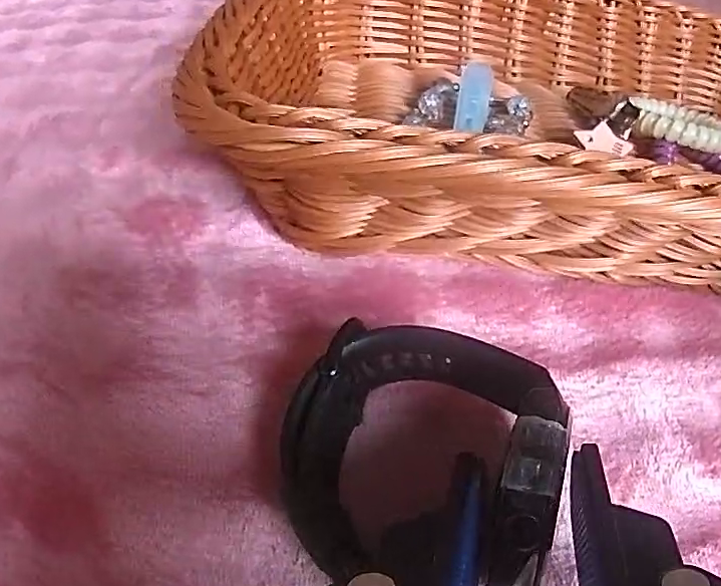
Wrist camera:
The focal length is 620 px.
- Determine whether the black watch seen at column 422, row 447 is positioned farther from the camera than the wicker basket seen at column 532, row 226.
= no
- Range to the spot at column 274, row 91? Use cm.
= 20.2
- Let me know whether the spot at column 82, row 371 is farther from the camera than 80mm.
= yes
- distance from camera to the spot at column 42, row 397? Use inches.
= 5.8
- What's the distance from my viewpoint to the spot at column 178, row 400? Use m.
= 0.152
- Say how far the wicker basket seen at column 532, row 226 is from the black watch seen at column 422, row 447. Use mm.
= 71
